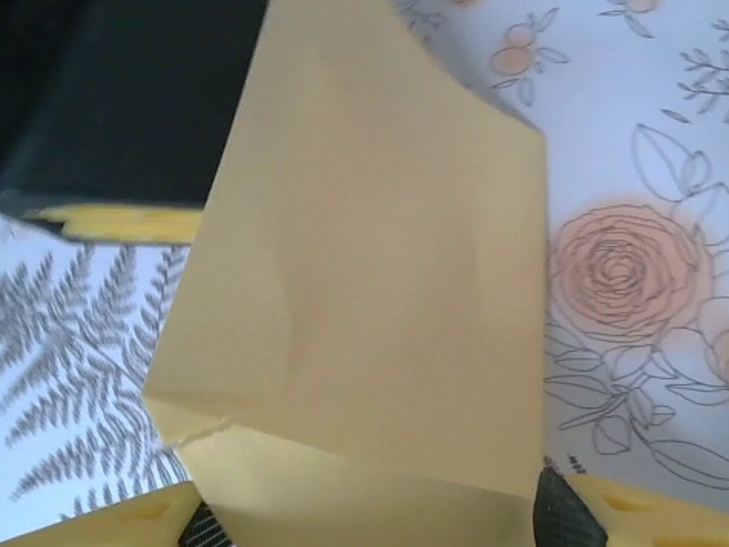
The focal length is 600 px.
Determine the vertical component, in the gripper camera image, of the orange rose located at 628,272's offset from the gripper's pointing line. Reply in plain English.
Measured in the wrist cam image, the orange rose located at 628,272's vertical distance from the end effector's aim line is 0.007 m up.
In which lateral direction, left or right, does the orange rose located at 628,272 sit relative to the gripper? Reply in plain English.
To center on the orange rose located at 628,272, the arm must translate right.
How far should I advance the hand so its fingertips are level with the orange rose located at 628,272? Reply in plain English.
The axial distance from the jaws to the orange rose located at 628,272 is 0.071 m.
